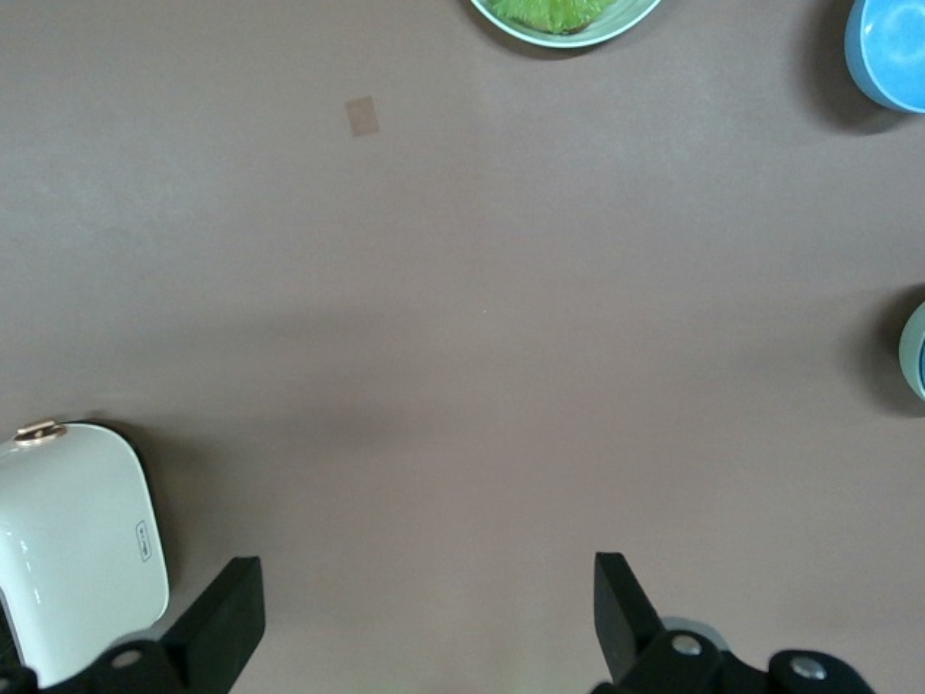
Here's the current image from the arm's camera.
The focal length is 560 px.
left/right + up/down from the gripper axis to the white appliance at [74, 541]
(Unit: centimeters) left by 31.3 cm, down by 11.8 cm
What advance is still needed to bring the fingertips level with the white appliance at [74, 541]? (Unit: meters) 0.282 m
